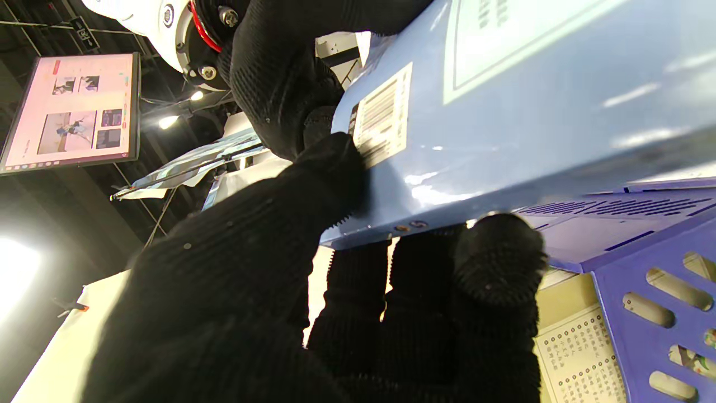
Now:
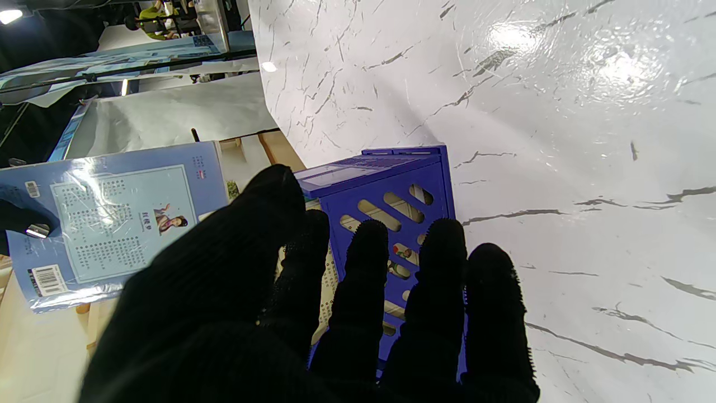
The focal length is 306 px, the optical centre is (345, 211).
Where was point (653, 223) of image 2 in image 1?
out of view
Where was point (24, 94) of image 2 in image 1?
[181, 178]
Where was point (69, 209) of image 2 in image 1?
hidden
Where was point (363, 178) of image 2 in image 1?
[650, 236]
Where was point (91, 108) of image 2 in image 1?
[223, 182]
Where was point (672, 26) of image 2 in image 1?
out of view
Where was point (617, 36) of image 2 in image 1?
out of view
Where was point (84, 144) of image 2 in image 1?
hidden
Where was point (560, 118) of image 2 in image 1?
out of view
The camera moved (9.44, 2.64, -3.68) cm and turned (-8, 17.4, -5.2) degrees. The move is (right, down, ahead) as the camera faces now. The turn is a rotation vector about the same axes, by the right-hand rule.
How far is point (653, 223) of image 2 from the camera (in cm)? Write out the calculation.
Match in image 1: out of view, so can't triangulate
Depth by eye ≈ 14.5 cm
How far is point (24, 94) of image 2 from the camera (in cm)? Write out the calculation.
Match in image 1: (181, 178)
Lens distortion: too large to triangulate
Depth by eye ≈ 128.9 cm
